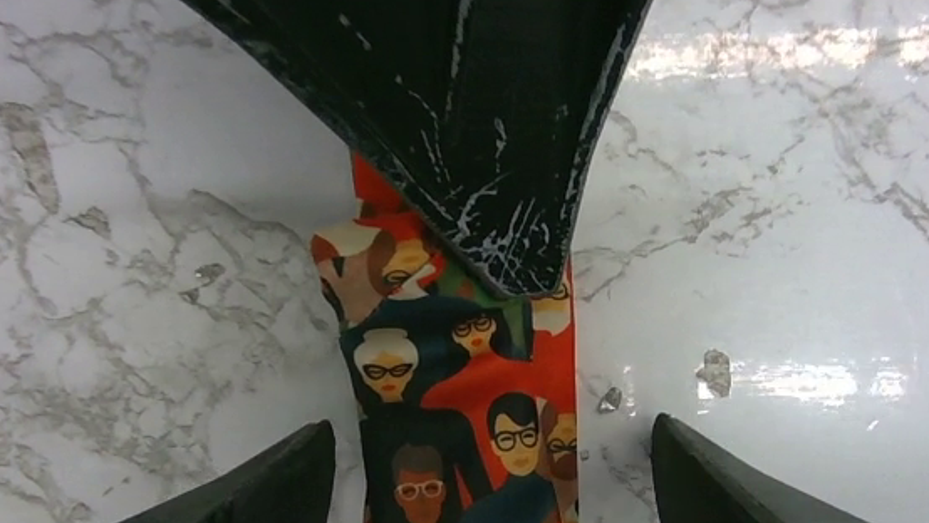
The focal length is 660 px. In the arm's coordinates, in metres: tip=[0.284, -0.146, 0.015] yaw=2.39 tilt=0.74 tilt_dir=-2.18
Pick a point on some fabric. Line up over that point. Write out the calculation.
Fabric: pixel (461, 374)
Where the gripper would land: (492, 435)
Offset right in the image ≈ -0.004 m
Offset up in the image ≈ 0.017 m
Image right, in the arm's axes = (cos(yaw), sin(yaw)) = (cos(2.39), sin(2.39)) = (-0.731, 0.683)
Image up, in the arm's axes = (-sin(yaw), cos(yaw)) = (-0.683, -0.731)
Move = offset right × image right + offset up × image up = -0.004 × (-0.731, 0.683) + 0.017 × (-0.683, -0.731) = (-0.009, -0.015) m
New position = tip + move = (0.284, -0.146) + (-0.009, -0.015) = (0.275, -0.161) m
Length of the move = √((-0.009)² + (-0.015)²) = 0.017 m
Lined up to begin with (within 0.02 m)? 0.017 < 0.02, so yes
